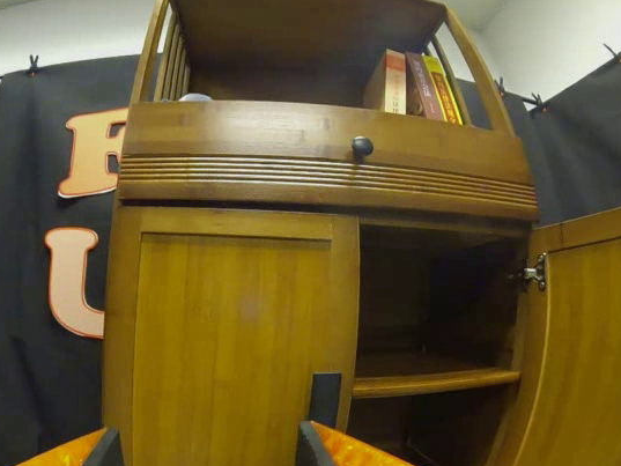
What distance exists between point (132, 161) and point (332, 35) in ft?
2.130

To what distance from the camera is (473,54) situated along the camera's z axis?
0.607 metres

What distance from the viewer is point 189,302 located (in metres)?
0.369

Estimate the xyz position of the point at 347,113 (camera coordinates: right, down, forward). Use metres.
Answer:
(0.056, -0.175, 0.462)

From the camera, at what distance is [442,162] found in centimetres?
46.6

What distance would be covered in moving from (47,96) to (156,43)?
707mm

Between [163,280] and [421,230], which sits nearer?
[163,280]

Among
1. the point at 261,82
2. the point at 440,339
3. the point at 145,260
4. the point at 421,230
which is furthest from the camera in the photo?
the point at 261,82

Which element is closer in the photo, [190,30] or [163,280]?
[163,280]

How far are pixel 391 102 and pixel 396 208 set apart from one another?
33.5 centimetres

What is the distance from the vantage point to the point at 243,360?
37.0cm

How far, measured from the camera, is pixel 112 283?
1.156ft

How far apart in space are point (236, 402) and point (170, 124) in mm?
382

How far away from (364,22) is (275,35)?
21.5 centimetres

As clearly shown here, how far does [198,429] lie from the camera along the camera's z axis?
34.1 cm

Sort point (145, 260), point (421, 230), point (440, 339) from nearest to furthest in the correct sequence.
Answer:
point (145, 260), point (421, 230), point (440, 339)

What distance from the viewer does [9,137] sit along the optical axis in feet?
2.633

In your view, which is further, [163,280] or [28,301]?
[28,301]

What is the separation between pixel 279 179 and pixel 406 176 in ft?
0.524

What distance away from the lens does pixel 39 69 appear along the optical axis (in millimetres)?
917

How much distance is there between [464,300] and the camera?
63.5 cm

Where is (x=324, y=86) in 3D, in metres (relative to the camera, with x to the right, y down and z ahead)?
(0.058, -0.430, 0.901)

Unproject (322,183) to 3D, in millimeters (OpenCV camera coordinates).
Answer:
(15, -64, 423)
